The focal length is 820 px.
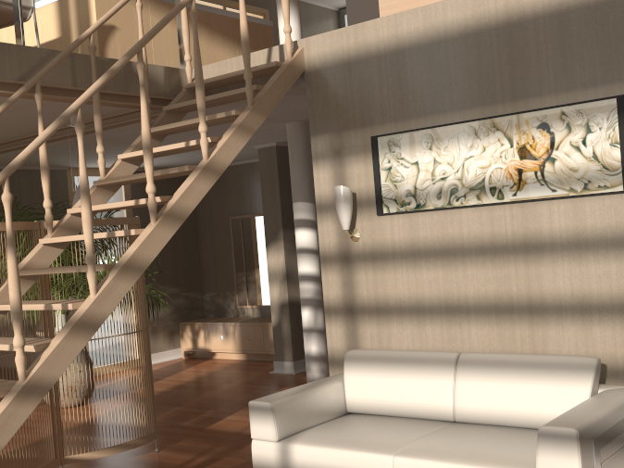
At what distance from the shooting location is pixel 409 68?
4.89 meters

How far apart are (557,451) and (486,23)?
2.41 m

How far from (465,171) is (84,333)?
2265 millimetres

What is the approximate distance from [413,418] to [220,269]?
643 cm

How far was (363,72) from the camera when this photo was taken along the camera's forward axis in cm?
510

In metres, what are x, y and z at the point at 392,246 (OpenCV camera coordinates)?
(0.49, 0.07, 5.03)

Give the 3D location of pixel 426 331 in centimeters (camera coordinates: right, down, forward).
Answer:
(68, 58, 491)

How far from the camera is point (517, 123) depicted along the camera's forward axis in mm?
4480

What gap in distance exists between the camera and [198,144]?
190 inches

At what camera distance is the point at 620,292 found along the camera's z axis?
4197mm

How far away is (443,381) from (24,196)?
19.7 ft

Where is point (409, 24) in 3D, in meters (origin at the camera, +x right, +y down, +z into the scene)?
(0.58, -1.24, 4.88)

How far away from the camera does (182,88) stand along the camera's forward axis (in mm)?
5972

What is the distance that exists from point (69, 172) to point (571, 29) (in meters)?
6.46

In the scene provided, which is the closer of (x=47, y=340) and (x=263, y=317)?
(x=47, y=340)

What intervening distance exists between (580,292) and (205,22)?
468 cm

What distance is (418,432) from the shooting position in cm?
408

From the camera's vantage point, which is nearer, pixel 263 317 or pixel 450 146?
pixel 450 146

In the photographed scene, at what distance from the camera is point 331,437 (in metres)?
4.13

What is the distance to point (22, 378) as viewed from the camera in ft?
11.9

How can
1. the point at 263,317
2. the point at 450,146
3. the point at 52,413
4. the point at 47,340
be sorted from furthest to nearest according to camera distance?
the point at 263,317
the point at 52,413
the point at 450,146
the point at 47,340

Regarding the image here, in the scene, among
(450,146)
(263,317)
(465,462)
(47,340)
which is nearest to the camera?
(465,462)

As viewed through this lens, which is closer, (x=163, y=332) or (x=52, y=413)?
(x=52, y=413)
